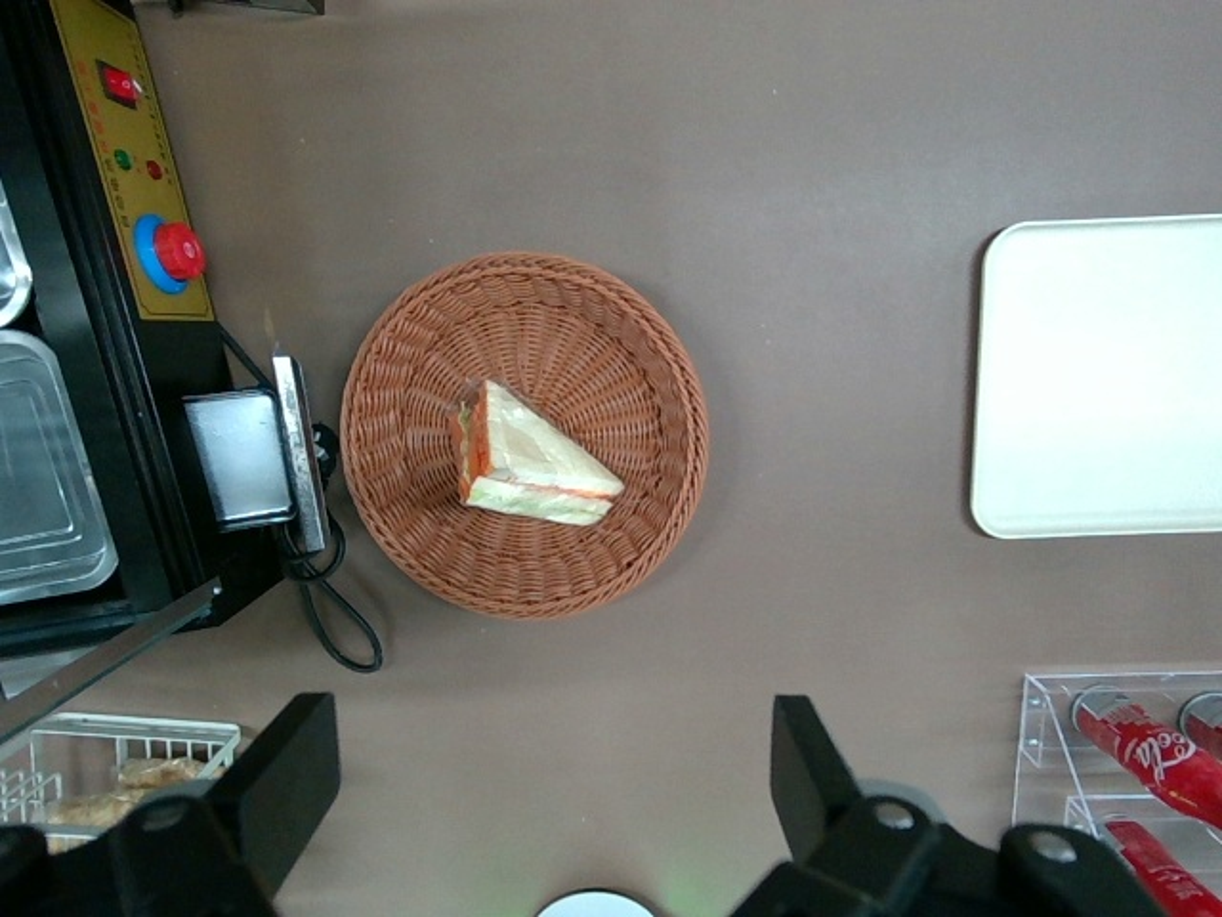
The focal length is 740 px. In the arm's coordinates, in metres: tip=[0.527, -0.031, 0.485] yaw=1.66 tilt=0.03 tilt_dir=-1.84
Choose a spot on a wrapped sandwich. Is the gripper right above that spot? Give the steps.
Wrapped sandwich: at (531, 459)
Going straight down, the gripper lands at: (614, 444)
Gap right in the picture ≈ -0.059 m
Gap up in the picture ≈ 0.000 m
Picture right, in the arm's axes = (cos(yaw), sin(yaw)) = (cos(1.66), sin(1.66)) = (-0.089, 0.996)
Picture up, in the arm's axes = (-sin(yaw), cos(yaw)) = (-0.996, -0.089)
Move = gap right × picture right + gap up × picture up = -0.059 × (-0.089, 0.996) + 0.000 × (-0.996, -0.089) = (0.005, -0.059) m
New position = tip + move = (0.527, -0.031) + (0.005, -0.059) = (0.532, -0.090) m
Distance to move = √(0.005² + (-0.059)²) = 0.059 m
Lined up (within 0.02 m)? 0.059 ≥ 0.02, so no
